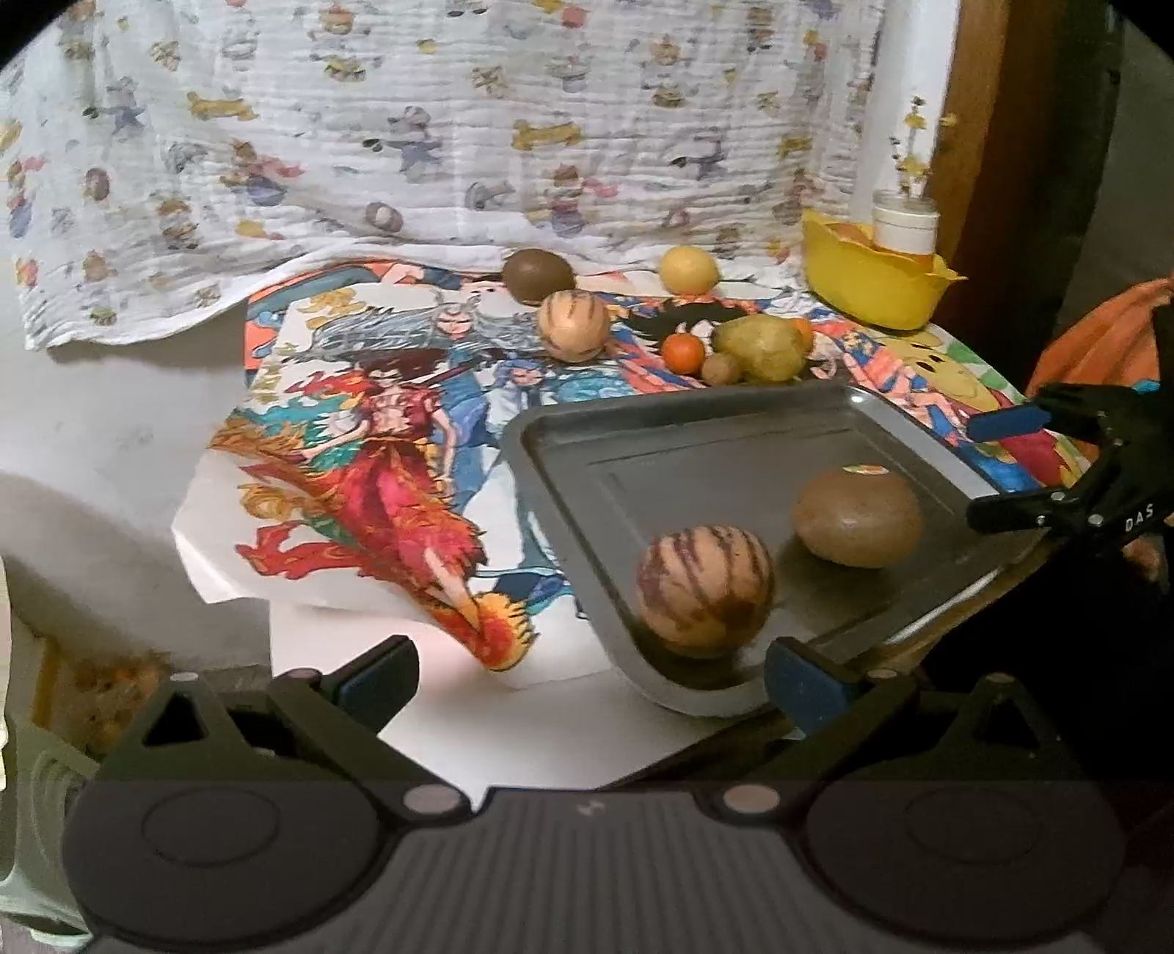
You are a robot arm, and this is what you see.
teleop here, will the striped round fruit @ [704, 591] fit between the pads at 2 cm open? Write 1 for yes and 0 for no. 0
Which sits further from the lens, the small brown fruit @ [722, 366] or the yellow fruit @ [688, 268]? The yellow fruit sits farther back.
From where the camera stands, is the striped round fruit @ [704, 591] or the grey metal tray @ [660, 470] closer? The striped round fruit is closer.
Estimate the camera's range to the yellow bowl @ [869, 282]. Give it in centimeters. I'd say 51.7 cm.
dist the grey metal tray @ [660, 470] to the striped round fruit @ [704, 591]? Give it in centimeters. That's roughly 13.3 cm.
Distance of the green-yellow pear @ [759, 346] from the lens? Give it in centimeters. Estimated at 36.8 cm.
